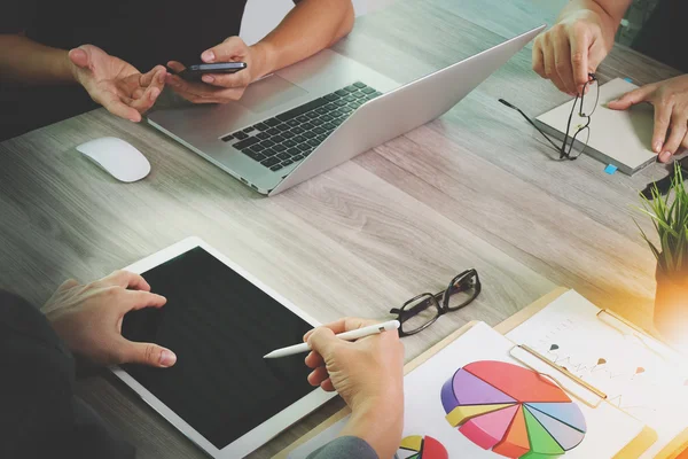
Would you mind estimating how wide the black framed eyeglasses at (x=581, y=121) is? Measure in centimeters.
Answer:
about 12.4 cm
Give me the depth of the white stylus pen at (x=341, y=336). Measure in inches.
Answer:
about 43.5 in
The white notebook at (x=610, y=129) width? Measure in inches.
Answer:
about 5.8 in
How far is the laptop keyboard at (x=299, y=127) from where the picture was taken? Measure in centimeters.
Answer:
about 140.5 cm
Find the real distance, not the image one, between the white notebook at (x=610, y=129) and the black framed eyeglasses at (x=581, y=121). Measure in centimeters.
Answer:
about 3.8 cm
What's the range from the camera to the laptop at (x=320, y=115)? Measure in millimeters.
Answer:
about 1436 mm
